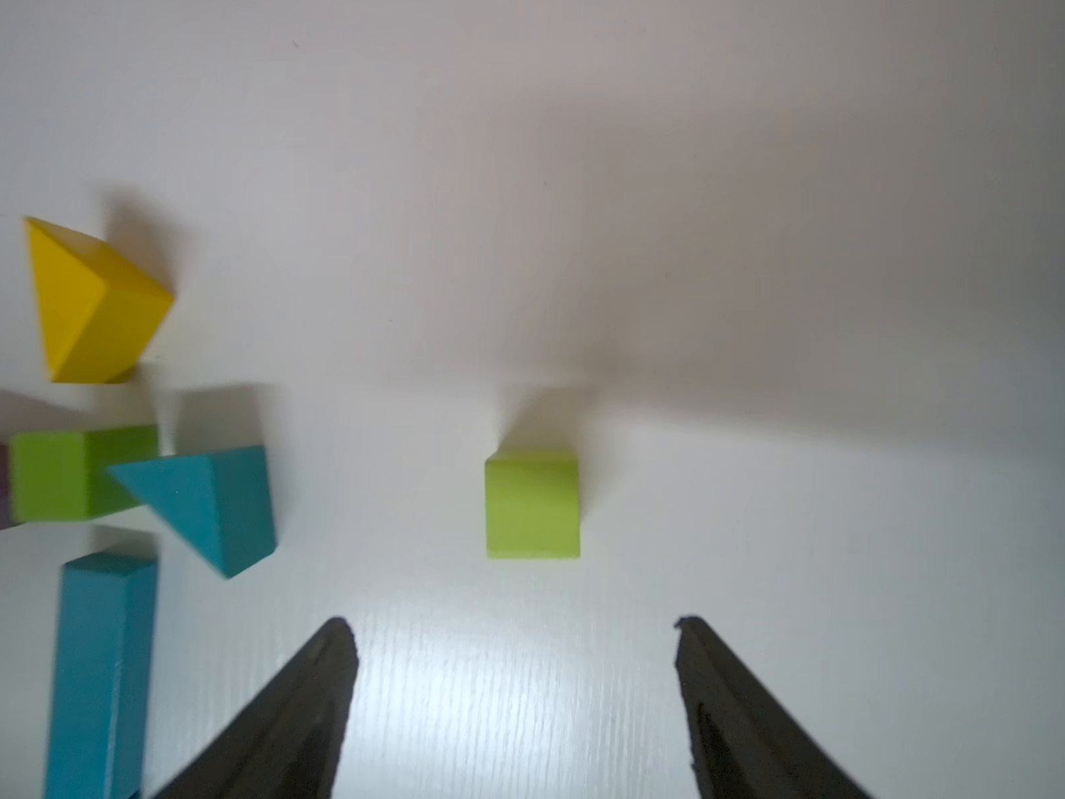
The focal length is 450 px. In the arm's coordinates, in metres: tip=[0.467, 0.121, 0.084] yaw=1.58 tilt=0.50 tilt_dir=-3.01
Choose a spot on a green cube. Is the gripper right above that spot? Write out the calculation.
Green cube: at (65, 487)
Going straight down, the gripper lands at: (519, 565)
Gap right in the image ~ -0.160 m
Gap up in the image ~ 0.020 m
Image right, in the arm's axes = (cos(yaw), sin(yaw)) = (cos(1.58), sin(1.58)) = (-0.009, 1.000)
Image up, in the arm's axes = (-sin(yaw), cos(yaw)) = (-1.000, -0.009)
Move = gap right * image right + gap up * image up = -0.160 * (-0.009, 1.000) + 0.020 * (-1.000, -0.009) = (-0.019, -0.160) m
New position = tip + move = (0.467, 0.121) + (-0.019, -0.160) = (0.448, -0.039) m
Length of the move = sqrt((-0.019)**2 + (-0.160)**2) = 0.161 m
Lined up (within 0.02 m)? 0.161 >= 0.02, so no
